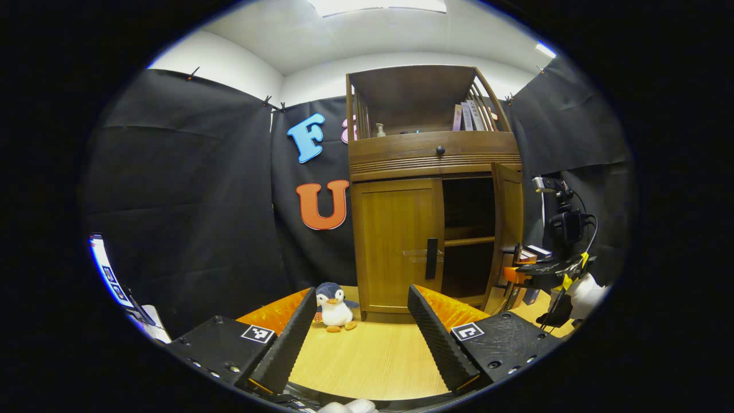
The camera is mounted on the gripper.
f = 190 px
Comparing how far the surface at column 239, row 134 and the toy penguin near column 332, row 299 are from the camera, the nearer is the toy penguin near column 332, row 299.
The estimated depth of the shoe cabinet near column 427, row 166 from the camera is 47.5 centimetres.
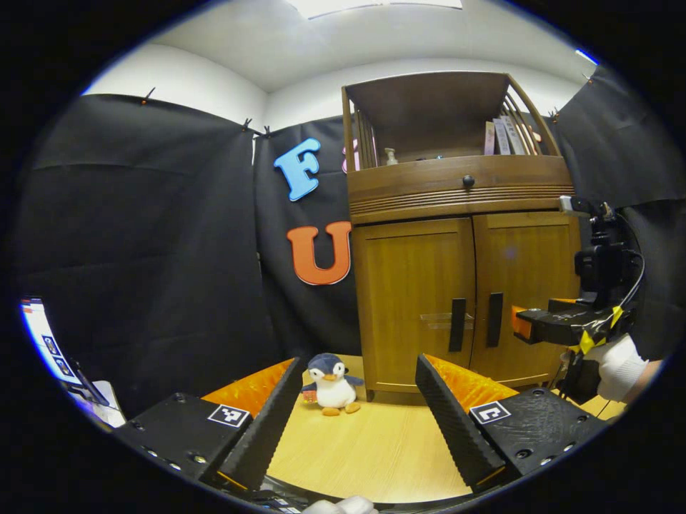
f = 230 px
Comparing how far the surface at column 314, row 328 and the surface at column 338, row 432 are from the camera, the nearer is the surface at column 338, row 432.
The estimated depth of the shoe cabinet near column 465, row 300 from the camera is 41.8 centimetres.
